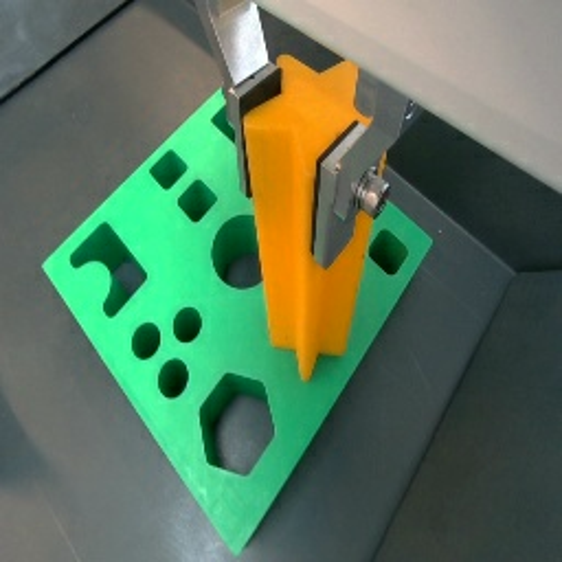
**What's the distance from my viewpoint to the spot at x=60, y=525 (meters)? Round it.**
About 0.26 meters.

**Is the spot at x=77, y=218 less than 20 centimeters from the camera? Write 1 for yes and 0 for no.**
0

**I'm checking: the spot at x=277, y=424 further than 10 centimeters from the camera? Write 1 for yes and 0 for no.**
1

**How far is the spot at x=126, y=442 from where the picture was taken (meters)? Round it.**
The depth is 0.28 meters.

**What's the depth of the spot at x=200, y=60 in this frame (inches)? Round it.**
Close to 17 inches.

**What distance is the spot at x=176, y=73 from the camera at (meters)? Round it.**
Depth: 0.42 meters.

